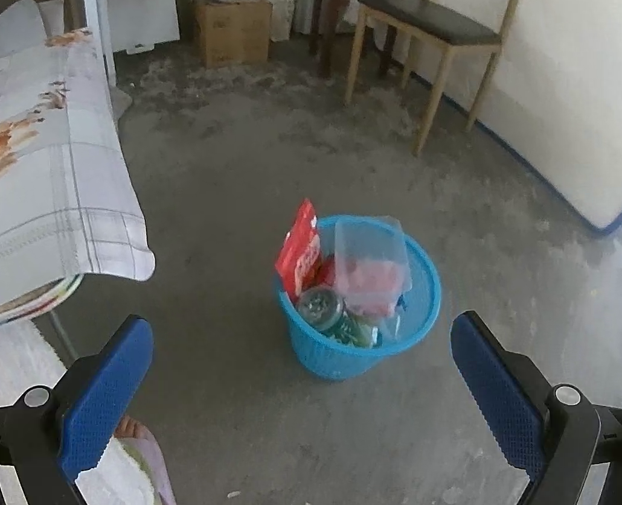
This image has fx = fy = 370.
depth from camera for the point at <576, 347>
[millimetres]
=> 709
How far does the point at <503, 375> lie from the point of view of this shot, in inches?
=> 3.2
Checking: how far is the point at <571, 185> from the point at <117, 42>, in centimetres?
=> 183.5
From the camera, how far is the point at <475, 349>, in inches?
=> 3.9
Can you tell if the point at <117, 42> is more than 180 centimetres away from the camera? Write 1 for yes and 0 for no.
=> 0
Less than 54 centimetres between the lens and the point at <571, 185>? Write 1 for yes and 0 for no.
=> 0
